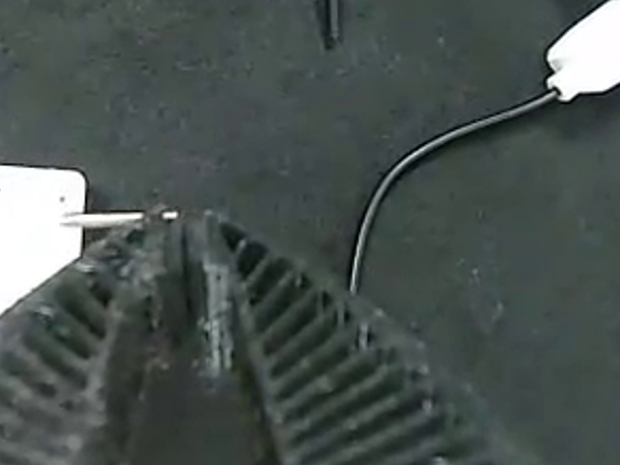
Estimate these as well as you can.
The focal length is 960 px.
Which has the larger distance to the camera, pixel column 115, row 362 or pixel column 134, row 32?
Looks like pixel column 134, row 32.
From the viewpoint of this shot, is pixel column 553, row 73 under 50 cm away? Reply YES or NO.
YES.
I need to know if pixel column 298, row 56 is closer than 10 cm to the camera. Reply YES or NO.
NO.
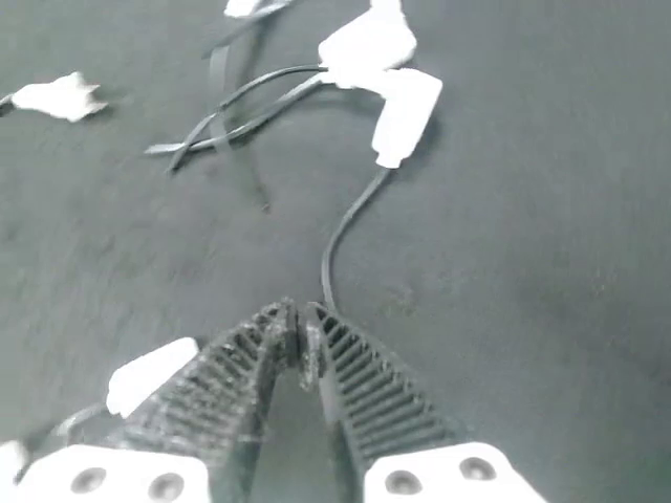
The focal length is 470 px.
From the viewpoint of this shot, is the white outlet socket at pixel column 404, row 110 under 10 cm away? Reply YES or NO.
NO.
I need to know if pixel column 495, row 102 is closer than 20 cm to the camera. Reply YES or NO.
NO.
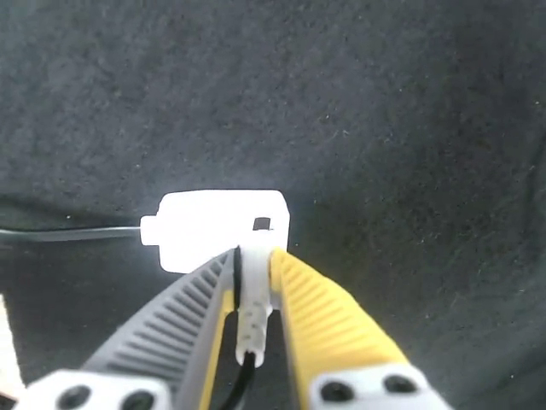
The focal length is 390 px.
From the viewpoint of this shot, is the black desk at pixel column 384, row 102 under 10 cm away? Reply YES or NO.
NO.
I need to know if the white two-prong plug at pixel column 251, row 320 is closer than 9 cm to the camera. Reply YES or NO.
NO.
